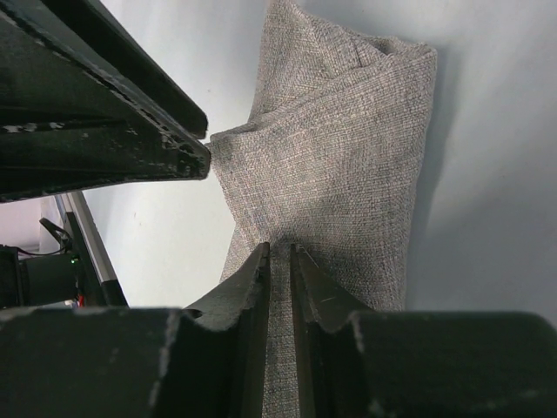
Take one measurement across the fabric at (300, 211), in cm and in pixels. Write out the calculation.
True size ≈ 8.3 cm
Opposite edges: (227, 201), (410, 227)
Apparent size = √((410 − 227)² + (227 − 201)²) = 185 px
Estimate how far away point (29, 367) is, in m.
0.031
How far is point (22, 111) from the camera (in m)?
0.107
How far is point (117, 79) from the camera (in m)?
0.109
